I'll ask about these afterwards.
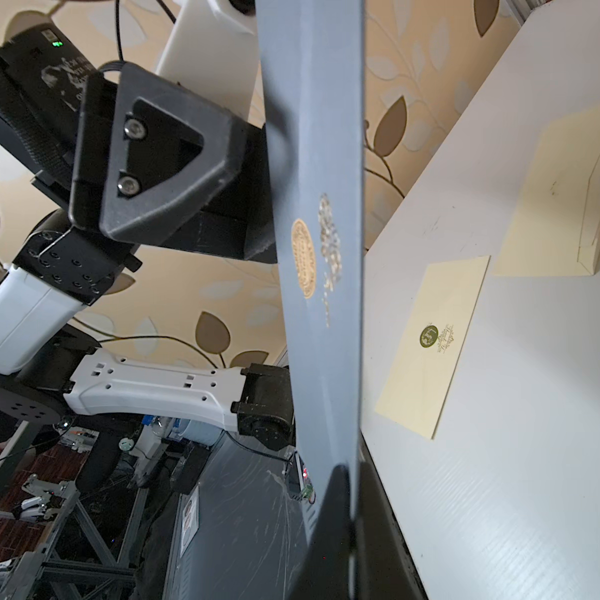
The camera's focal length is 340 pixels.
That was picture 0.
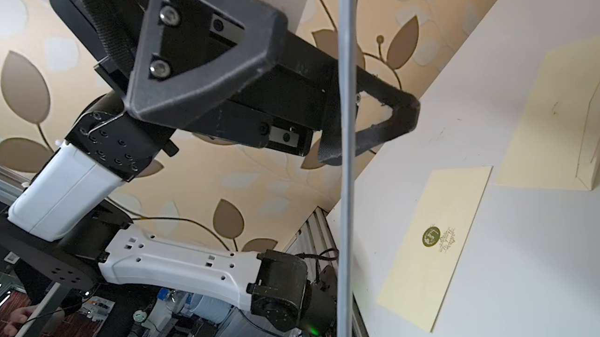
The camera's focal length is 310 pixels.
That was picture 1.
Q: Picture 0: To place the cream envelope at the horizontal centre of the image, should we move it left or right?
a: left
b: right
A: a
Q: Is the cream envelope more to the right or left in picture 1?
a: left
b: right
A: b
